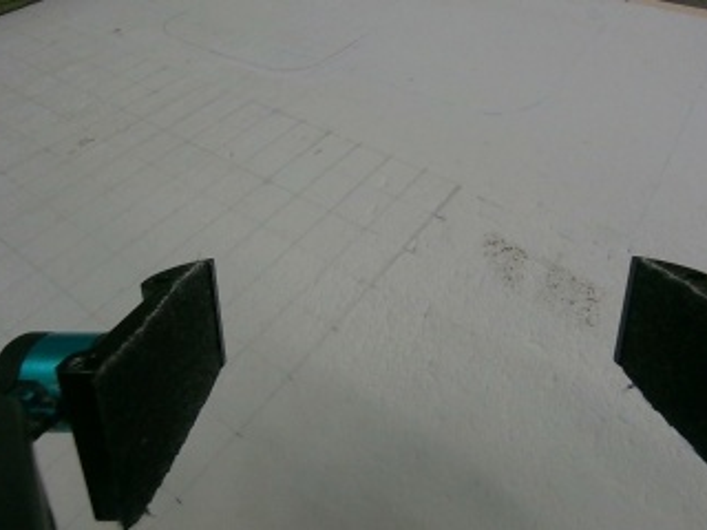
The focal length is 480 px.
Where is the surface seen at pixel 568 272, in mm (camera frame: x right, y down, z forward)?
(84, 3, 184)

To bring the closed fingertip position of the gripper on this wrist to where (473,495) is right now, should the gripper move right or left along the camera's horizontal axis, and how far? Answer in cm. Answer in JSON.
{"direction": "right", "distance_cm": 2.2}

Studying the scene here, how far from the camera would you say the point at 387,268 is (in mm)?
191

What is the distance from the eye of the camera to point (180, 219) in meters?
0.216

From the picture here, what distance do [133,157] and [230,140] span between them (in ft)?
0.163

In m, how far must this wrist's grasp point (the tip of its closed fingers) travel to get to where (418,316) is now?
0.065

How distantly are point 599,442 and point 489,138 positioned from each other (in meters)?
0.158

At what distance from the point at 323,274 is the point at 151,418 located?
0.120m

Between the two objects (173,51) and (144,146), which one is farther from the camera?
(173,51)

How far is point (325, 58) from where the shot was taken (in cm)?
31.0

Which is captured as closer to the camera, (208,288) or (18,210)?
(208,288)

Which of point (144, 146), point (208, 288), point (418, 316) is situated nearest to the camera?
point (208, 288)

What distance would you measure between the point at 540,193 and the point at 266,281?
128 millimetres

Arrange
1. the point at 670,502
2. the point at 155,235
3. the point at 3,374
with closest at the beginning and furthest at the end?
the point at 3,374 → the point at 670,502 → the point at 155,235

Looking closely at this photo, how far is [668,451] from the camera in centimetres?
13.8

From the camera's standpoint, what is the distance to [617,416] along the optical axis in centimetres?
14.6

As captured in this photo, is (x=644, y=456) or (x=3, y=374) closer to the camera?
(x=3, y=374)

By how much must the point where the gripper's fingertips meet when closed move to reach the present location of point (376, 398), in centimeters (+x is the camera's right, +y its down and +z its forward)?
(-0.5, 3.7, 4.3)

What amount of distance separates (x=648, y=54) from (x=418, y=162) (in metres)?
0.188

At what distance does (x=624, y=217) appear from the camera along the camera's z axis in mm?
202

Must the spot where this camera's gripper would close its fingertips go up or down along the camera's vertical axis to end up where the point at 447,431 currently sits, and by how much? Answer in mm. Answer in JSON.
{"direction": "down", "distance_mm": 45}

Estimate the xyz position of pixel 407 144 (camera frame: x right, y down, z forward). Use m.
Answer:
(0.028, -0.062, 0.245)

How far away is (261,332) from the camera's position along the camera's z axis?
0.174 m

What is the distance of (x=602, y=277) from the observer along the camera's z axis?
18.2cm

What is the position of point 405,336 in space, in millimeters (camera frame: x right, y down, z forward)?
(18, 25, 169)

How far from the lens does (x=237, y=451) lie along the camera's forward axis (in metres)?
0.146

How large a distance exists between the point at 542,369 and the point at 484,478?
0.042 meters
